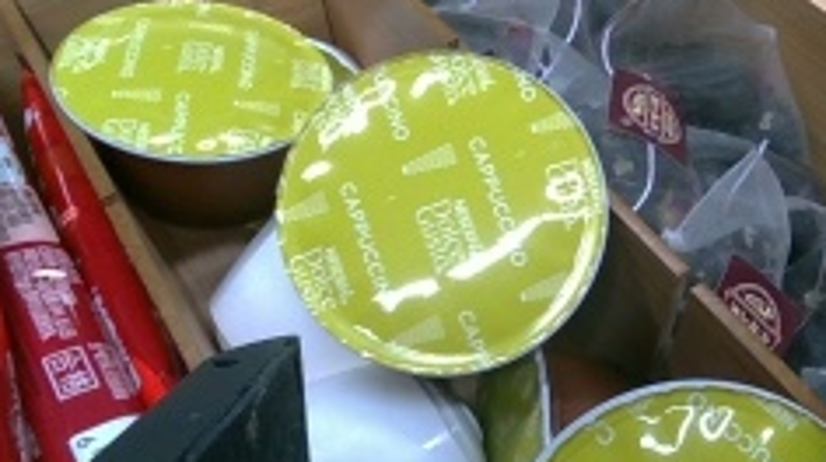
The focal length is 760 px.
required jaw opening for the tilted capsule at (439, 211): 5.3 centimeters
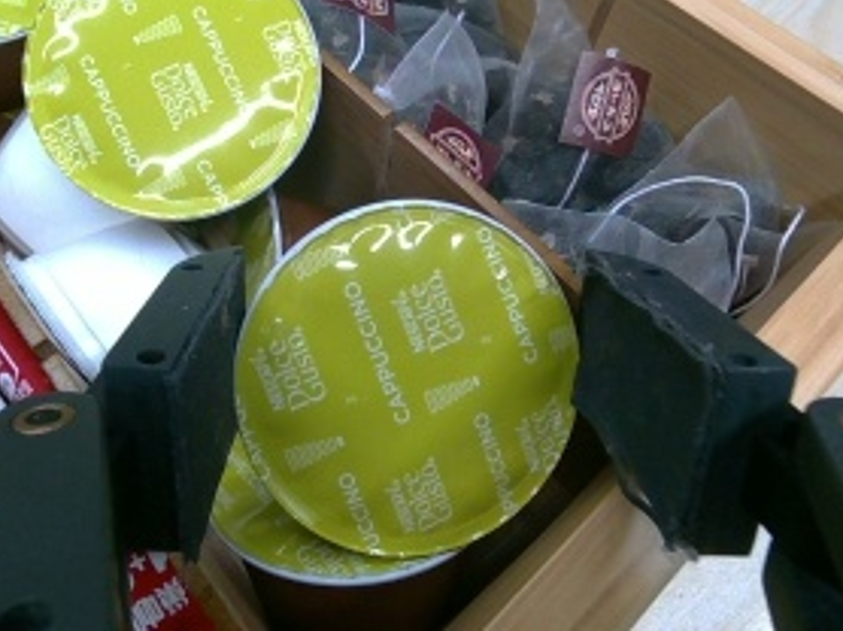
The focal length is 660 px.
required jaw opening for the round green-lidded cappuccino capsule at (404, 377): 4.7 centimeters
